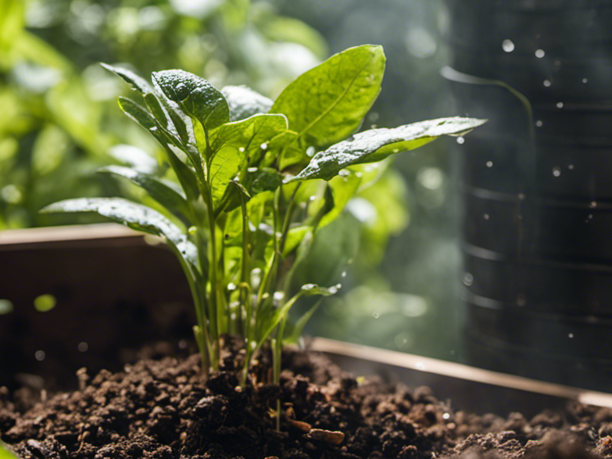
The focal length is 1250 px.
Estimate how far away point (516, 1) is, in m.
0.636
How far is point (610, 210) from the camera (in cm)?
63.1
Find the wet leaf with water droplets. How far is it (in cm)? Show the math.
Pixel: (382, 145)
Opposite edges: (291, 179), (483, 120)
Size in pixels = √((483 - 291)² + (179 - 120)²) = 201 px
Real size ≈ 8.0 cm
Depth = focal length × real size / size in pixels = 1250 × 8.0 / 201 = 49.8 cm
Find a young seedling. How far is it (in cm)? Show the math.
Pixel: (255, 186)
Opposite edges: (184, 273), (376, 45)
Size in pixels = √((376 - 184)² + (273 - 45)²) = 298 px
Real size ≈ 13.1 cm
Depth = focal length × real size / size in pixels = 1250 × 13.1 / 298 = 54.9 cm
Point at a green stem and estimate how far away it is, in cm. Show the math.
Pixel: (246, 294)
Opposite edges: (241, 196), (244, 385)
Size in pixels = √((244 - 241)² + (385 - 196)²) = 189 px
Real size ≈ 8.5 cm
Depth = focal length × real size / size in pixels = 1250 × 8.5 / 189 = 56.2 cm
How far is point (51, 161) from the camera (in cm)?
83.2
